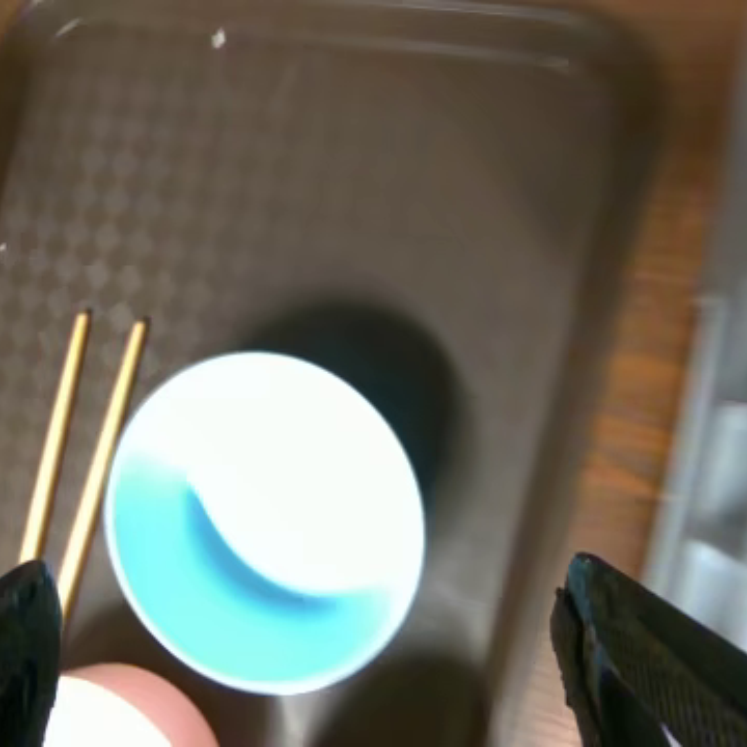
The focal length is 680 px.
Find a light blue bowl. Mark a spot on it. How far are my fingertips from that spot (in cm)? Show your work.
Where the fingertips would meet: pixel (295, 617), depth ≈ 9.5 cm
Light blue bowl: pixel (277, 642), depth ≈ 25.9 cm
Forward = object depth - fingertip depth = 25.9 - 9.5 = 16.4 cm
Right of the fingertips ≈ -0.7 cm
Down from the fingertips ≈ 7.0 cm
Straight-line distance = √(forward² + right² + down²) = √(16.4² + (-0.7)² + 7.0²) = 17.8 cm
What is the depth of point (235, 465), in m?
0.279
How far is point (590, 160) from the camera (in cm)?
25.6
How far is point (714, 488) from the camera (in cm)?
19.1
